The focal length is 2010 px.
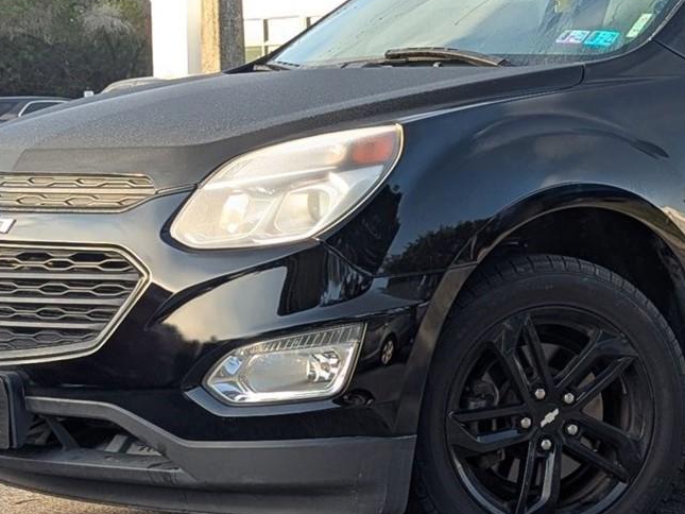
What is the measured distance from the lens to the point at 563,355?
523 centimetres

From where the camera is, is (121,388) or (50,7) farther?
(50,7)

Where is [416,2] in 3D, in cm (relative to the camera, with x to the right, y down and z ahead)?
(24, -82, 645)

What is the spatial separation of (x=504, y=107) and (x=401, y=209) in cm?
46

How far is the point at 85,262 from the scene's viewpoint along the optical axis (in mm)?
5097

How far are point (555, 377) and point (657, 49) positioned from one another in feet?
3.35

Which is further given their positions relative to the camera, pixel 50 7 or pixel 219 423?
pixel 50 7

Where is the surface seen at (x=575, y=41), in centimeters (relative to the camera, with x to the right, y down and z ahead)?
(66, -61, 566)

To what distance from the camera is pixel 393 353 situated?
4.88 metres

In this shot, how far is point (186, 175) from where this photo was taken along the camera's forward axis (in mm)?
5022

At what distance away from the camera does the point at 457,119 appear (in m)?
5.09

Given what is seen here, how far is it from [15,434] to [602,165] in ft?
5.40

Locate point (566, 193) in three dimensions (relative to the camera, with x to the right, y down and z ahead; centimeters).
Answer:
(57, -16, 514)

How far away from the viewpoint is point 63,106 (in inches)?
233

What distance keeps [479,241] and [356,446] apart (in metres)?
0.60

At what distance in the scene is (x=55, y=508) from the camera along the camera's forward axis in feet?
20.3

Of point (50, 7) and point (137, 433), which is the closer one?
point (137, 433)

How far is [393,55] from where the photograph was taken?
5.94 meters

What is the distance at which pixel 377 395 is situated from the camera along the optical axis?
4859 mm

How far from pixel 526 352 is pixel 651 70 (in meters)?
0.91

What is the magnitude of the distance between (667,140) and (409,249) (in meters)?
0.91
